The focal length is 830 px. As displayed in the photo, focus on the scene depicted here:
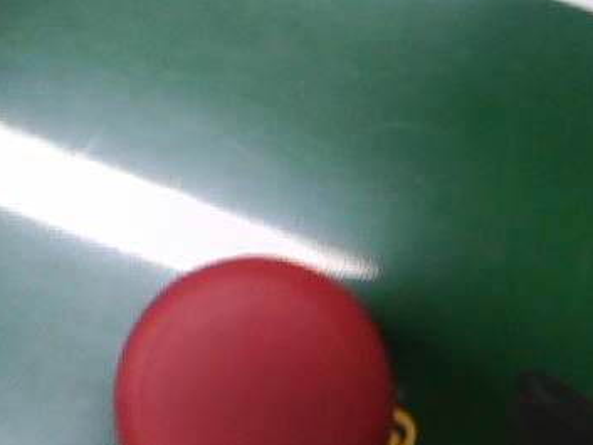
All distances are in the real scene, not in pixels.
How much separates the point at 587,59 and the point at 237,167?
0.081 metres

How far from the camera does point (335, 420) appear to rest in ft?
0.385

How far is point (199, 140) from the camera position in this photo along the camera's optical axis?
7.48 inches

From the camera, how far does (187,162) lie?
0.622 feet

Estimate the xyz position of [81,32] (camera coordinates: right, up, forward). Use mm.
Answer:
(-51, 45, 194)

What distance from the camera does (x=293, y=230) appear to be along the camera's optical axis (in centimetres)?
18.7

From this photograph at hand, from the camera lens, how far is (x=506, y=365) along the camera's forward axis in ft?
0.599

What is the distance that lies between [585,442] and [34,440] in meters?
0.129

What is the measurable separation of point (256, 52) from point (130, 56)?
0.098 ft

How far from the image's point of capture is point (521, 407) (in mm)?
112

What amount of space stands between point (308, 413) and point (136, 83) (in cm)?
10.3

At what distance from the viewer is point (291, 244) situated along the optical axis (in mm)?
187

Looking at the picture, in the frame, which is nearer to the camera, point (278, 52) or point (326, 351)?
point (326, 351)

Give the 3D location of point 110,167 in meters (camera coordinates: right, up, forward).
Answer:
(-0.043, 0.013, 0.190)

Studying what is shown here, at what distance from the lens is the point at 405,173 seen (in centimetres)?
18.8

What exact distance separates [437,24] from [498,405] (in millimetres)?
85

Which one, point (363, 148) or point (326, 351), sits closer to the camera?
point (326, 351)

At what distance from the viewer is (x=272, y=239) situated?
0.614 ft

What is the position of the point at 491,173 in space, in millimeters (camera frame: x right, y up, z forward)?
(43, 11, 187)

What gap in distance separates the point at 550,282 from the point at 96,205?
0.102 metres

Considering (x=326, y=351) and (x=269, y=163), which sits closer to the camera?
(x=326, y=351)
